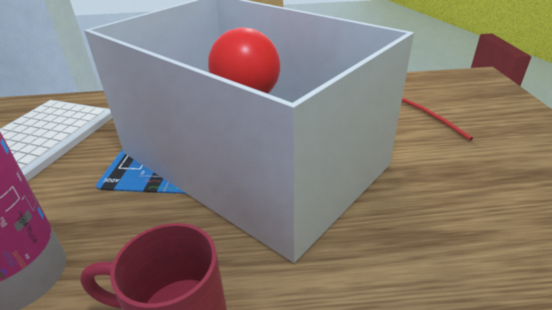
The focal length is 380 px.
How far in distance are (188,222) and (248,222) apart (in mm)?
75

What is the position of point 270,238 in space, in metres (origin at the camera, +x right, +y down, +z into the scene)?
(-0.006, 0.082, 0.373)

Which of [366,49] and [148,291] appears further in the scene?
[366,49]

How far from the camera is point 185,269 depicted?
34.3 centimetres

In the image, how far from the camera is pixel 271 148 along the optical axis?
30.4 centimetres

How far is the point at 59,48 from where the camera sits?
2047 millimetres

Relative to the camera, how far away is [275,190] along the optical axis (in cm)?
32.9

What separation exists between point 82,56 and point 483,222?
243.5cm

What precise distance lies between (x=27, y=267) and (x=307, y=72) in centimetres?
37.1

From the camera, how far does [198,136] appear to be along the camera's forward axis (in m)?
0.371

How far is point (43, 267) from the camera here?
34.2 centimetres

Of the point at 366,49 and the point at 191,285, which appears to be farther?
the point at 366,49

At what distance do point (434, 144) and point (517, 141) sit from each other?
0.115m

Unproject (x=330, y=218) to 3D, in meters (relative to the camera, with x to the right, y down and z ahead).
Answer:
(0.057, 0.067, 0.396)

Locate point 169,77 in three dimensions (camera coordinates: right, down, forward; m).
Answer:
(-0.101, -0.073, 0.356)

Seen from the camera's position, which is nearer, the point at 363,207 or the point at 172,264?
the point at 172,264

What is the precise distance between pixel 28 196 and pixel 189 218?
0.513 ft

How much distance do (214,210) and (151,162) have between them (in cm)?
11.6

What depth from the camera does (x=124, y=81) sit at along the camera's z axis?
42.2cm

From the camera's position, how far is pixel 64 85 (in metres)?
2.168

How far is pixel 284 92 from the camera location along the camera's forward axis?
54.4cm
